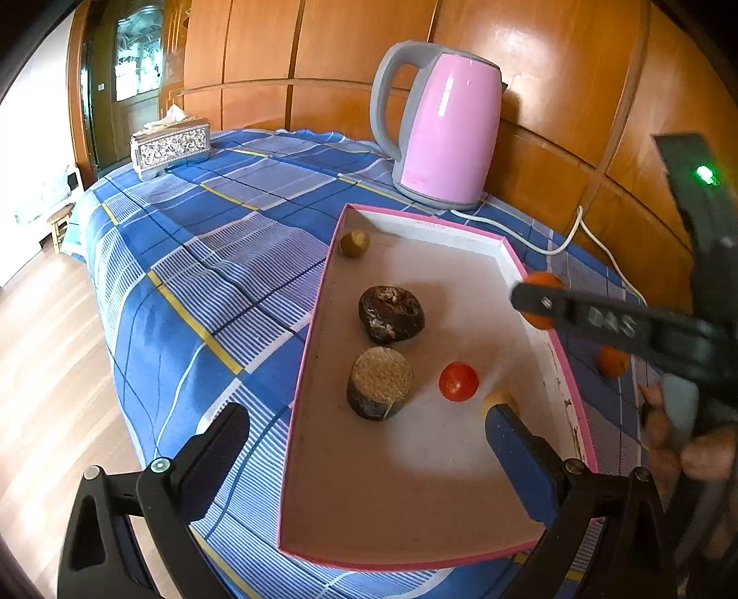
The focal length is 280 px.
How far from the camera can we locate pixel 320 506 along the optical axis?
12.3 centimetres

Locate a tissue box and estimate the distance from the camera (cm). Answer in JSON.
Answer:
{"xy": [171, 148], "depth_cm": 38.1}

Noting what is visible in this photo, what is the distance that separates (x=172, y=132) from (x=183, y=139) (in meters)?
0.033

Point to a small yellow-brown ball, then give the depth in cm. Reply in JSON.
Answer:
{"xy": [355, 242], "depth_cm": 24.8}

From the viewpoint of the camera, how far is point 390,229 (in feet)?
0.977

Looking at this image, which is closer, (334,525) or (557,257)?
(334,525)

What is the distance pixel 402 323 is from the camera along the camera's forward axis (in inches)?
7.50

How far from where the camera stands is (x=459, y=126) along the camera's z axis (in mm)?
294

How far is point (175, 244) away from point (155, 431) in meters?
0.192

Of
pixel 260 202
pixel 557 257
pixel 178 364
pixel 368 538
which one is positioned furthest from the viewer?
pixel 557 257

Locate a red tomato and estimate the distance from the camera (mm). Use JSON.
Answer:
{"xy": [458, 381], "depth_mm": 164}

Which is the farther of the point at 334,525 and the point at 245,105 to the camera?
the point at 245,105

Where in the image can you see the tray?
[310,369]

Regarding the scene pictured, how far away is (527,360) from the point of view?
21.1 centimetres

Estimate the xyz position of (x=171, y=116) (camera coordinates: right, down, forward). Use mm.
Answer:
(-393, -414, 355)

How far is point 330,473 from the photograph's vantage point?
137mm

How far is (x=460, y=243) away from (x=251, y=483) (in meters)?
0.302

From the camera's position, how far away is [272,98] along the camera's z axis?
60.8 cm

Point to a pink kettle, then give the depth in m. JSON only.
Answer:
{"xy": [443, 125], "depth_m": 0.298}

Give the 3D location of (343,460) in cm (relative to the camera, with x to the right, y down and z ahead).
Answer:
(-1.3, 7.7, 14.3)

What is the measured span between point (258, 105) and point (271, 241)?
2.417ft

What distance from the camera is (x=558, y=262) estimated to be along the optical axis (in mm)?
360

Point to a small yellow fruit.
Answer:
[496,399]
